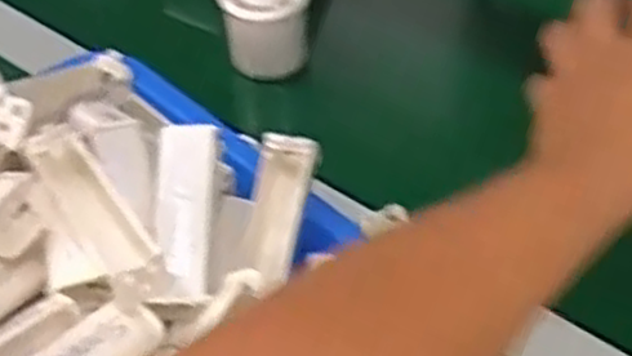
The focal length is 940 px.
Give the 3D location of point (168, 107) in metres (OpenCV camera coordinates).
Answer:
(-0.095, -0.045, 0.614)

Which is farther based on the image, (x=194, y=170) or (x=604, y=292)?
(x=604, y=292)

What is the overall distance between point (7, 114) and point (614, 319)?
43.1 centimetres

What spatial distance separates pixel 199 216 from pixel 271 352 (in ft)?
0.74

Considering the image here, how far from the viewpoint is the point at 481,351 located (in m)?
0.34

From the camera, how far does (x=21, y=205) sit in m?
0.48

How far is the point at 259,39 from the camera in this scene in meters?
0.65

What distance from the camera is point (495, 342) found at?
0.35 m

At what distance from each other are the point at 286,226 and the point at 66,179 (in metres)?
0.12

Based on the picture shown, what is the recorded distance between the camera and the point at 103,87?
1.944 ft

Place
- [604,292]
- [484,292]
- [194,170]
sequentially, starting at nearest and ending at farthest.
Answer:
1. [484,292]
2. [194,170]
3. [604,292]

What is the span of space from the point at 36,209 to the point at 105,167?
0.04m

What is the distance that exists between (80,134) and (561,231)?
26.4 centimetres

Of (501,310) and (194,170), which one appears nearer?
(501,310)

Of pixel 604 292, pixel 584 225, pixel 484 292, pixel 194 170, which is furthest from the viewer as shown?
pixel 604 292

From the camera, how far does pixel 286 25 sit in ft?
2.14

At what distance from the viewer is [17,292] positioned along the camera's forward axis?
47.4 centimetres

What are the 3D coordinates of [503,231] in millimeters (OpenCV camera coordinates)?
(70, 20, 350)

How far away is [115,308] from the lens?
18.28 inches

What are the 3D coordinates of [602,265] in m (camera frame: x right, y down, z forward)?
(0.207, 0.063, 0.677)

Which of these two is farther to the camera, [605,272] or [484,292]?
[605,272]

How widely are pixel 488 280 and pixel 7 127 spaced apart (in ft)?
1.02

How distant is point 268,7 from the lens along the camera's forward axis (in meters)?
0.63
